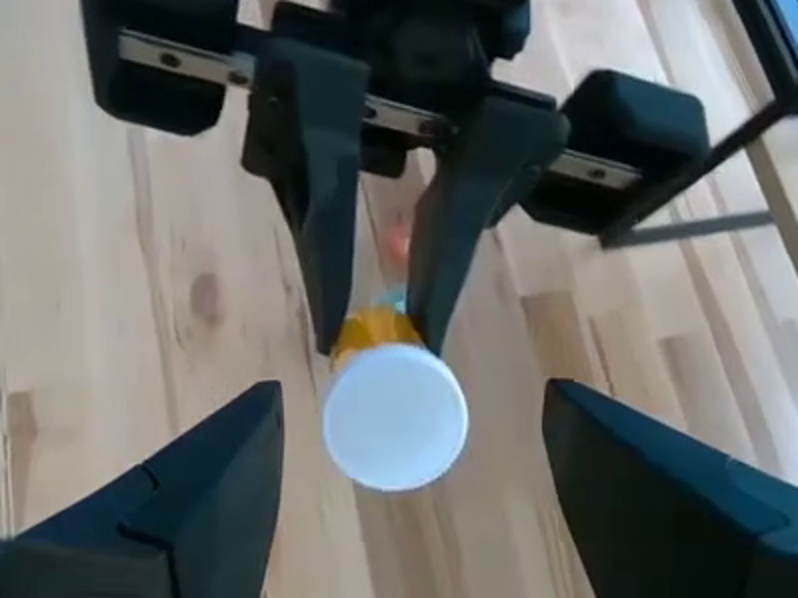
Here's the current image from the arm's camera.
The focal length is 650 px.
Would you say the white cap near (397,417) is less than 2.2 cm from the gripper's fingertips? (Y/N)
Y
